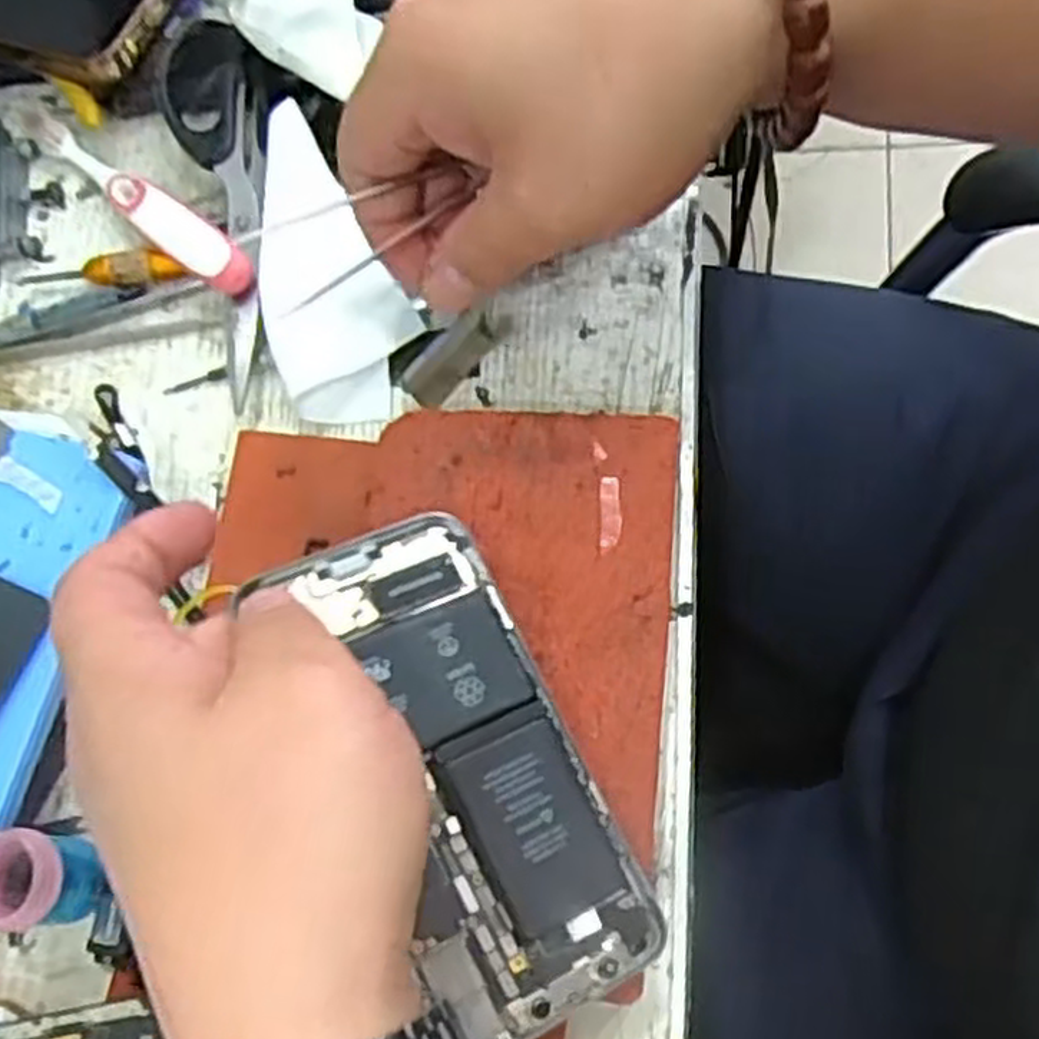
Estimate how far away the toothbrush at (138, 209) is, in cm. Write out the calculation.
Edge pixels: (35, 118), (253, 289)
Physical size across the line of sight ~ 10.4 cm
Apparent size = sqrt((253 - 35)**2 + (289 - 118)**2) = 277 px
Focal length ~ 1020 px
Distance = focal length * physical size / apparent size = 1020 * 10.4 / 277 = 38.3 cm
